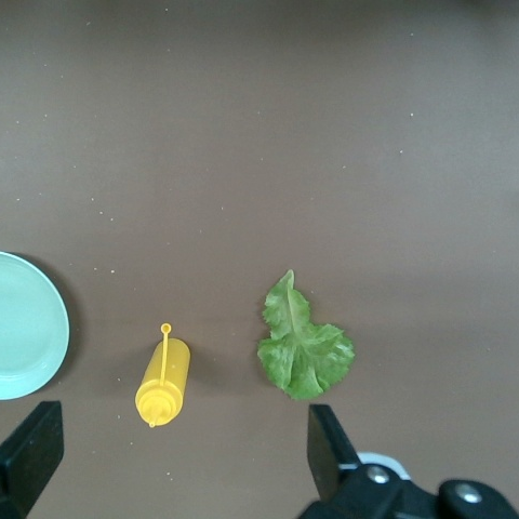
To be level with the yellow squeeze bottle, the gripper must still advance 24 centimetres.
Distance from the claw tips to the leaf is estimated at 41 centimetres.
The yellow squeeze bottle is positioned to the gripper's left.
